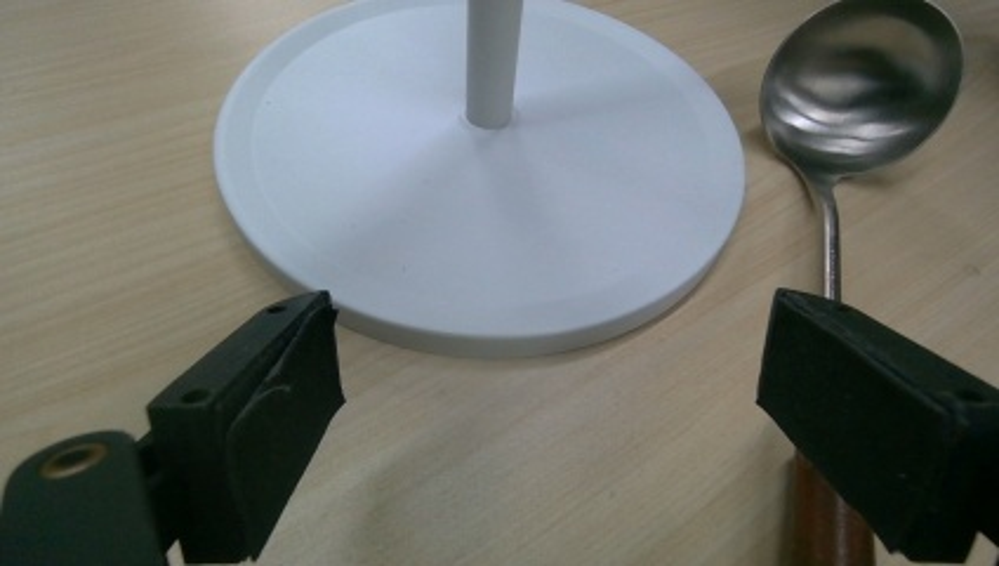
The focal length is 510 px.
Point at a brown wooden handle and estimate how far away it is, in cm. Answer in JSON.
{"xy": [830, 536], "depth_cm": 12.1}
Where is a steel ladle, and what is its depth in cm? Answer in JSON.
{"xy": [861, 79], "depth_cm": 19.7}
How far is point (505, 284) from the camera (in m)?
0.158
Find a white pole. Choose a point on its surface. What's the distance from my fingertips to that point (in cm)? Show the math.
Where the fingertips would meet: pixel (546, 313), depth ≈ 11.2 cm
White pole: pixel (479, 97), depth ≈ 19.1 cm
Ahead = object depth - fingertip depth = 19.1 - 11.2 = 7.9 cm
Right of the fingertips ≈ -1.8 cm
Down from the fingertips ≈ -7.6 cm
Distance = sqrt(ahead^2 + right^2 + down^2) = sqrt(7.9^2 + (-1.8)^2 + (-7.6)^2) = 11.1 cm
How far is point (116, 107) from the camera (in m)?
0.203
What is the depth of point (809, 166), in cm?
20.9
